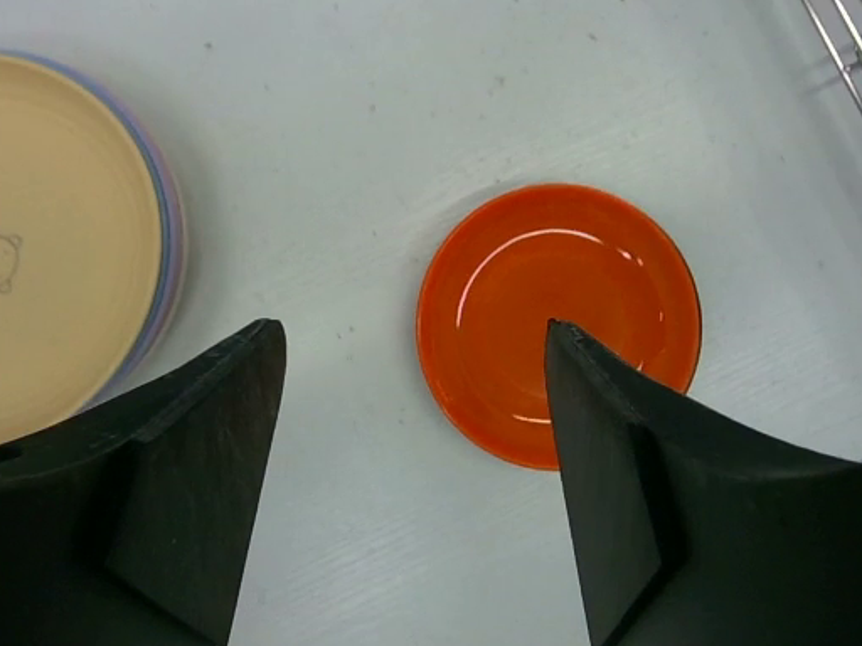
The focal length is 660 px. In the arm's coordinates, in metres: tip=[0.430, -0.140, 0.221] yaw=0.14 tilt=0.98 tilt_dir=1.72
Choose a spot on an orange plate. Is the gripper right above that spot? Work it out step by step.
Orange plate: pixel (569, 253)
Going straight down, the gripper lands at: (429, 326)
Offset right in the picture ≈ 0.077 m
Offset up in the picture ≈ 0.041 m
Picture right, in the arm's axes = (cos(yaw), sin(yaw)) = (cos(0.14), sin(0.14)) = (0.990, 0.140)
Picture up, in the arm's axes = (-sin(yaw), cos(yaw)) = (-0.140, 0.990)
Move = offset right · picture right + offset up · picture up = 0.077 · (0.990, 0.140) + 0.041 · (-0.140, 0.990) = (0.070, 0.051) m
Goal = tip + move = (0.430, -0.140) + (0.070, 0.051) = (0.500, -0.089) m
Length of the move = √(0.070² + 0.051²) = 0.087 m
Lined up (within 0.02 m)? 0.087 ≥ 0.02, so no
